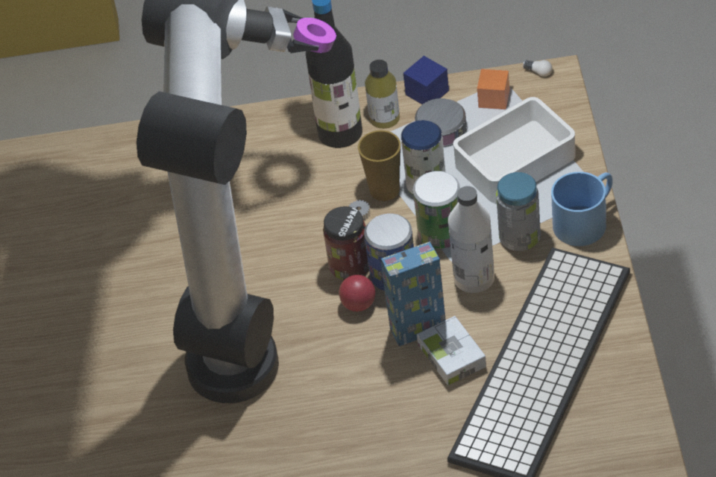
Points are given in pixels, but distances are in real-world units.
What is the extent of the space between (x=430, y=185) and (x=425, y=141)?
87mm

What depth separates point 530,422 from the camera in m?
3.311

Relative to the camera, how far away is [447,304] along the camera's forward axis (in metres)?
3.497

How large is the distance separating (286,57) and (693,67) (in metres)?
0.906

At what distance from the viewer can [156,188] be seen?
3718 millimetres

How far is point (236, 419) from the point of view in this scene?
338.7 centimetres

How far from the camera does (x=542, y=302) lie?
3463 mm

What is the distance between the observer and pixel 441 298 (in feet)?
11.171

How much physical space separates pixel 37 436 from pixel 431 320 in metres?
0.624

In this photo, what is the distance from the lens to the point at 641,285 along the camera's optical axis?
4515 millimetres

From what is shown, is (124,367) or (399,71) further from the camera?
(399,71)

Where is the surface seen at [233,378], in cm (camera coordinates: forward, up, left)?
(339.5, -21.1, 18.9)

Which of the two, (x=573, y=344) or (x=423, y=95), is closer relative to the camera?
(x=573, y=344)

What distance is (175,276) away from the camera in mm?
3586

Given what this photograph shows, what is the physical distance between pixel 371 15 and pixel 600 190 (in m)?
1.670

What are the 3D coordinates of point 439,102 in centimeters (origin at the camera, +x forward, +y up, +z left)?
(373.9, 22.7, -13.6)

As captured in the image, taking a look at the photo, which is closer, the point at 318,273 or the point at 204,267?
the point at 204,267
